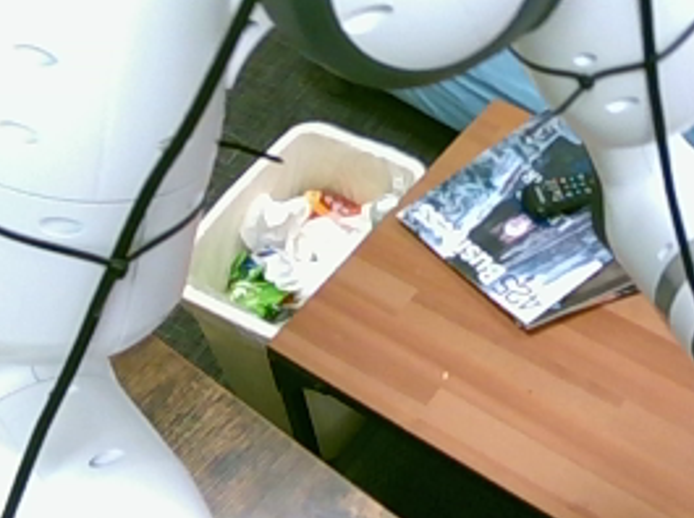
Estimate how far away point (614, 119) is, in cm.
46.7
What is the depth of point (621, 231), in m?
0.684
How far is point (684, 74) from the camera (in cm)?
45.1
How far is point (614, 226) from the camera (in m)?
0.690
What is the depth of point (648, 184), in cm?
67.7
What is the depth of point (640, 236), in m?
0.669
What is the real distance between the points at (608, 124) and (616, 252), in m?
0.241
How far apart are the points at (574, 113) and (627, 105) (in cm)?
2.8
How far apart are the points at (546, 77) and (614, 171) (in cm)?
20.8
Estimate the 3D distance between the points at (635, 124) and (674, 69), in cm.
3.4
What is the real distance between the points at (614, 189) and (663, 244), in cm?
5.2
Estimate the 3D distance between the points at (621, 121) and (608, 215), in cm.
23.2
